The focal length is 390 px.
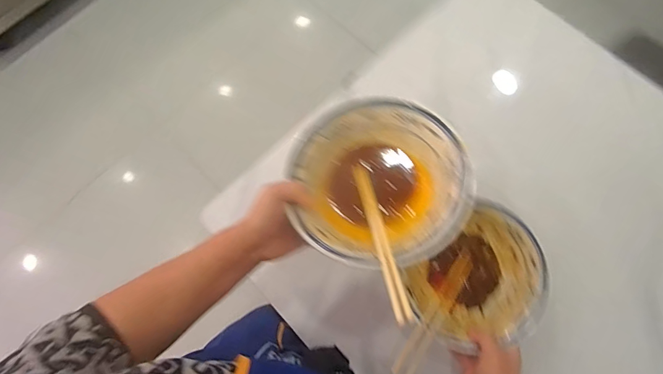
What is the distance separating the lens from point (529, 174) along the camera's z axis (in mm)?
650

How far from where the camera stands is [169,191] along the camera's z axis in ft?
5.833

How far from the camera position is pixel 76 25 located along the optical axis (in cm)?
170.3

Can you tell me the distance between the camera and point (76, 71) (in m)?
1.897

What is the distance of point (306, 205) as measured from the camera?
439 mm

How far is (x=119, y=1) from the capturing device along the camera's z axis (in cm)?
171.3

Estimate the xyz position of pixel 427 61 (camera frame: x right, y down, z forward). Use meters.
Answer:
(0.173, -0.225, 0.709)

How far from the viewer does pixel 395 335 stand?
0.574 m

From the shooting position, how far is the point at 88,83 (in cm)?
198.7

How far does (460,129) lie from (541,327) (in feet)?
1.099

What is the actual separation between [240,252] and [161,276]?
7.9 centimetres

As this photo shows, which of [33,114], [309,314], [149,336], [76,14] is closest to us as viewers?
[149,336]

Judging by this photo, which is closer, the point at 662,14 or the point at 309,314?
the point at 309,314

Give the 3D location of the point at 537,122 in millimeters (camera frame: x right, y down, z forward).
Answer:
(341, -107, 653)

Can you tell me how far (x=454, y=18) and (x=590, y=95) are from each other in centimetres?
25.9

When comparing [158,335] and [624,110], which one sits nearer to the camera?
[158,335]

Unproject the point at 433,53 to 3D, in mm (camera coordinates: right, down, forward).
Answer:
(184, -239, 708)

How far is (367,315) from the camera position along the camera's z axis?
1.923 feet

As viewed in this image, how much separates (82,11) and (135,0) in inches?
8.73

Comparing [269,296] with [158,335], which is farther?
[269,296]

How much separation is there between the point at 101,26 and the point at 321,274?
1.709m

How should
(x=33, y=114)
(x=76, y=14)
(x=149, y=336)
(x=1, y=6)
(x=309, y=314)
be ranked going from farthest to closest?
1. (x=33, y=114)
2. (x=76, y=14)
3. (x=1, y=6)
4. (x=309, y=314)
5. (x=149, y=336)

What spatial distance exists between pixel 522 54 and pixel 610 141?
0.653 ft
